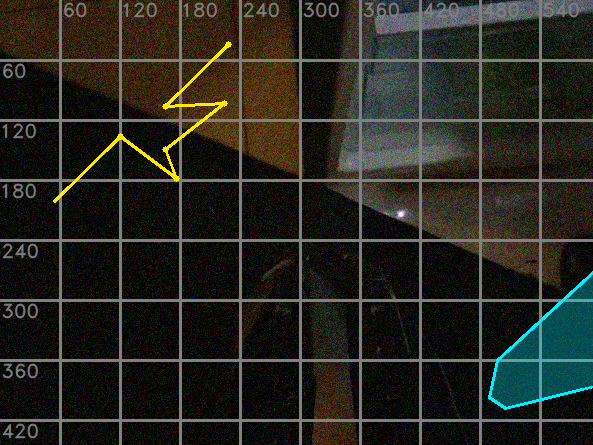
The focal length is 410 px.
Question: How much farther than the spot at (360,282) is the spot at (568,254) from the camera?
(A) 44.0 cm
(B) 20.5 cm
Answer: A

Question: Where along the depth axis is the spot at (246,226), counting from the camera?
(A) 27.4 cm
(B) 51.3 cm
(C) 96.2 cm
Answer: B

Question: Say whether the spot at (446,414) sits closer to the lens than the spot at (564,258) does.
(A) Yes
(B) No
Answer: A

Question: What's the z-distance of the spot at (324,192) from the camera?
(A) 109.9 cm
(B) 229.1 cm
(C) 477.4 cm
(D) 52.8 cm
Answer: D

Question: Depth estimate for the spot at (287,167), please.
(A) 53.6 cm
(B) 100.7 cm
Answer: A

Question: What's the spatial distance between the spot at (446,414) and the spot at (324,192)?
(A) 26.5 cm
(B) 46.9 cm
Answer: B

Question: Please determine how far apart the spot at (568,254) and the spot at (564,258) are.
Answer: 0.7 cm.

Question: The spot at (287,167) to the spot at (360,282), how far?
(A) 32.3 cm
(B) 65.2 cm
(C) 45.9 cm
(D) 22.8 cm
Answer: C

